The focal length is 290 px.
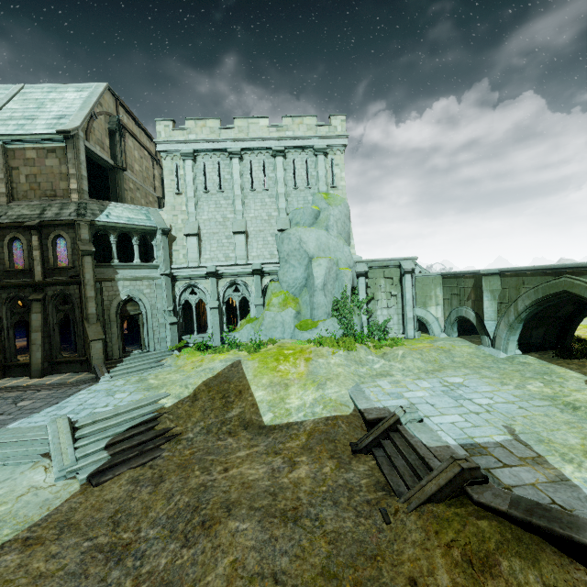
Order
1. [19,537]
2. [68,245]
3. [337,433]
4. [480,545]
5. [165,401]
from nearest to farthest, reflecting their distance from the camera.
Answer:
[480,545]
[19,537]
[337,433]
[165,401]
[68,245]

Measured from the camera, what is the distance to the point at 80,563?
22.1ft

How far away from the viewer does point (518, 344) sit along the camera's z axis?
16.8 metres

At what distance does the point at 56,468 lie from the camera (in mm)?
9422

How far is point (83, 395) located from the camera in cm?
1429

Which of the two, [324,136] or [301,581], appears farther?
[324,136]

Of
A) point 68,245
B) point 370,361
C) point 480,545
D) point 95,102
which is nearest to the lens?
point 480,545

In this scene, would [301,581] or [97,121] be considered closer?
[301,581]

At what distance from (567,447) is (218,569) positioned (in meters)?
9.34

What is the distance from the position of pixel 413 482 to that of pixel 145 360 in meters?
17.1

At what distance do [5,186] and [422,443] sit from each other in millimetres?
25998

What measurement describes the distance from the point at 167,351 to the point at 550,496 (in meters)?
20.3

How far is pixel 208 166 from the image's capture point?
850 inches

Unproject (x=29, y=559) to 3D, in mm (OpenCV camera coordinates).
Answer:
(-5956, 5997, 6629)

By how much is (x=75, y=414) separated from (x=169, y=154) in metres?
17.7

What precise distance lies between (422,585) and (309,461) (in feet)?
14.3

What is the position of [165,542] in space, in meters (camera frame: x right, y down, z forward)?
(-3.12, 6.07, 7.16)

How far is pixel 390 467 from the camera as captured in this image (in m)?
8.60

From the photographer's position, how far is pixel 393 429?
9.72 metres

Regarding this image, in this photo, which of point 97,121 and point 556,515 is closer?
point 556,515

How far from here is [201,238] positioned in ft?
70.5

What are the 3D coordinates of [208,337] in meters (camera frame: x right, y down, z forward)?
(-6.26, 3.28, 21.67)

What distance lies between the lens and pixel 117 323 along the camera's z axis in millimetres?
18734
